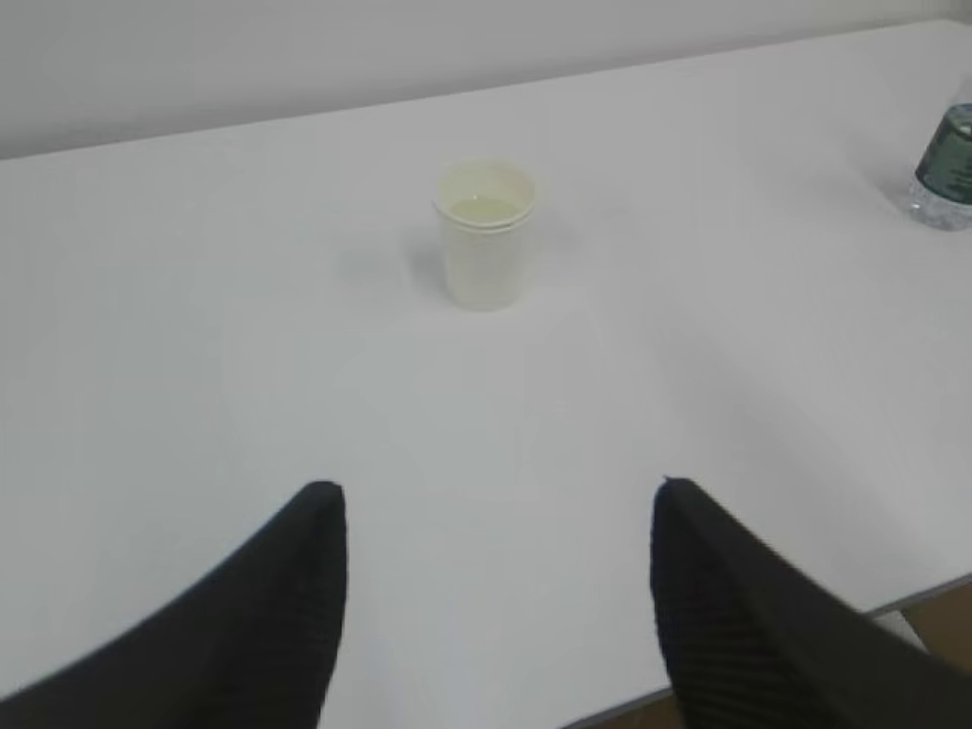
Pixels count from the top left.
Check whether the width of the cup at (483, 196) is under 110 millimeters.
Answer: yes
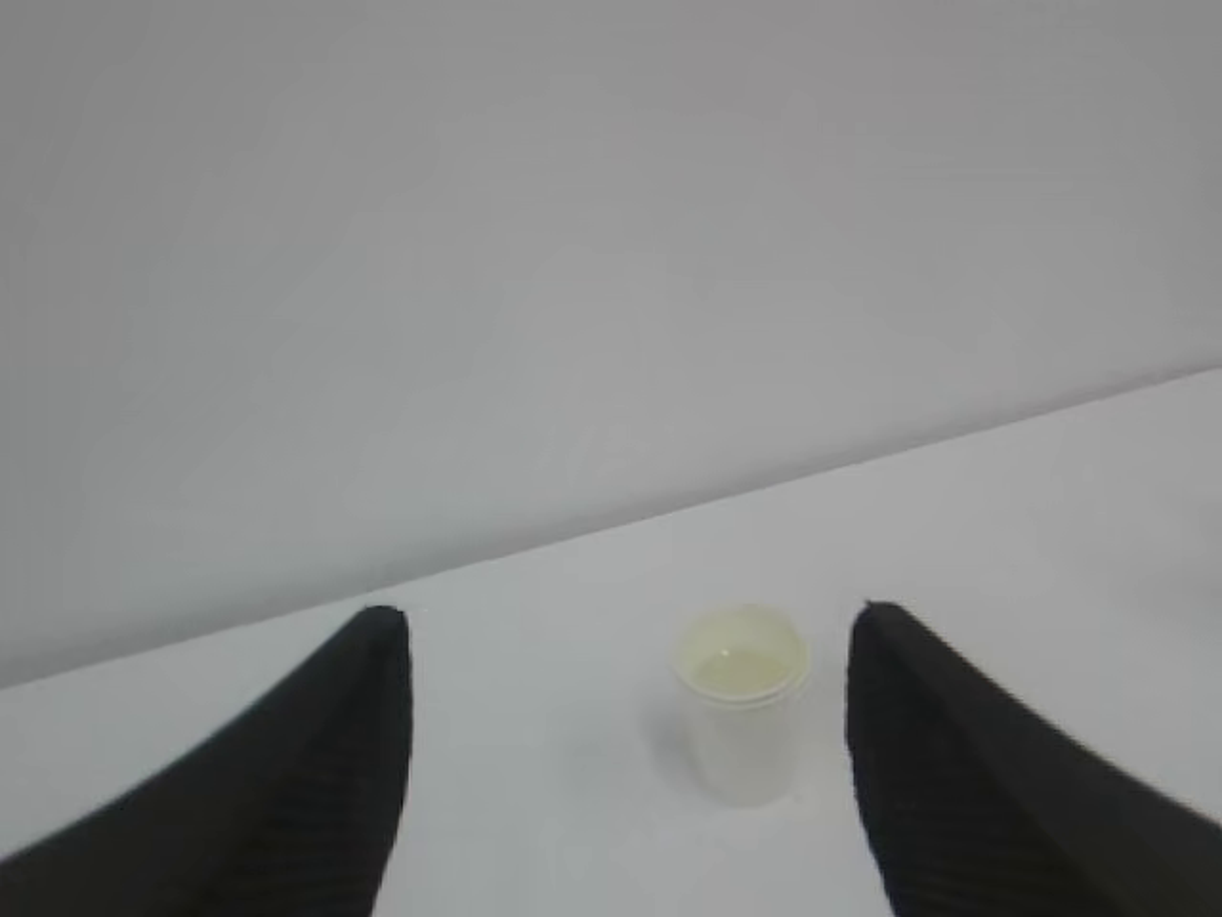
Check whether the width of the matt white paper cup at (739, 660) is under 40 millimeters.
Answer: no
